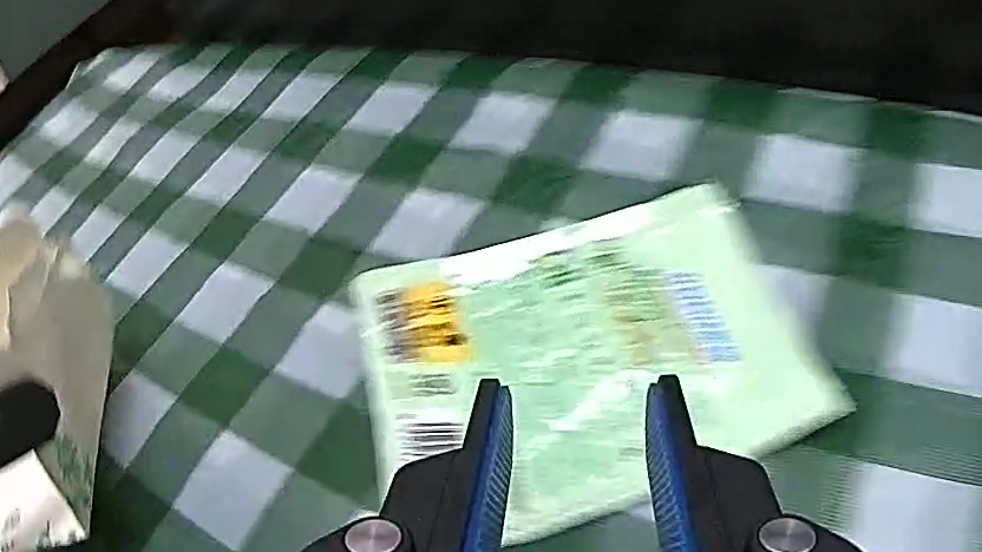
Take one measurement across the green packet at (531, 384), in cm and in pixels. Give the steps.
Physical span ≈ 12.4 cm
Edges: (372, 427), (795, 315)
Span in pixels = √((795 - 372)² + (427 - 315)²) = 438 px
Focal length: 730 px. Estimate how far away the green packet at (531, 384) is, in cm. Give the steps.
Distance from the camera = focal length × physical span / span in pixels = 730 × 12.4 / 438 = 20.7 cm
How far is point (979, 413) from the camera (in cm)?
16.6
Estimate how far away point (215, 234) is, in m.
0.278
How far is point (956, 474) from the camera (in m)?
0.156
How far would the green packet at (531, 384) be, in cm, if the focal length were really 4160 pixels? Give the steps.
Distance from the camera = focal length × physical span / span in pixels = 4160 × 12.4 / 438 = 117.8 cm
